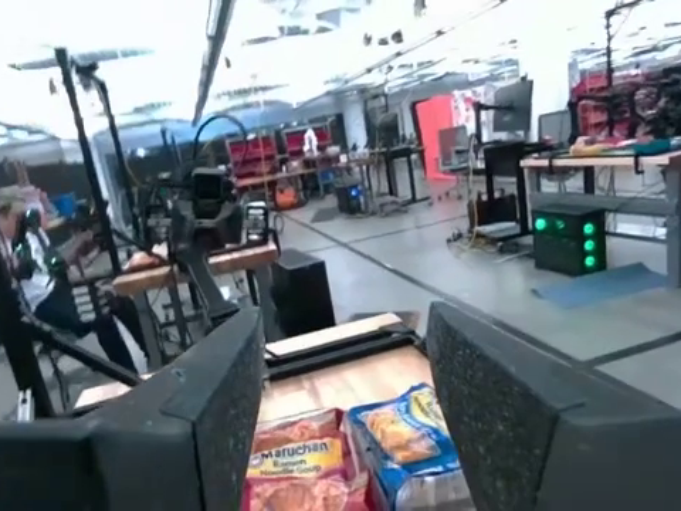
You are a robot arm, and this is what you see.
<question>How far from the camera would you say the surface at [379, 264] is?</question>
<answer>About 4.63 m from the camera.</answer>
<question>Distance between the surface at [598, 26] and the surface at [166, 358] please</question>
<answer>Best guess: 4.41 m.</answer>
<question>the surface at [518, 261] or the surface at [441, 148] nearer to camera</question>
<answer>The surface at [518, 261].</answer>
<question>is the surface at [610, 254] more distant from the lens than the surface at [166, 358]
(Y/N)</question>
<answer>Y.</answer>
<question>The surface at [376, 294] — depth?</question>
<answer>About 3.80 m from the camera.</answer>
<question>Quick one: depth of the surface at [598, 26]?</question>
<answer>Its depth is about 4.18 m.</answer>
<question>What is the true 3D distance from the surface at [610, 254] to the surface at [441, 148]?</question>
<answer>It comes to 2.61 m.</answer>
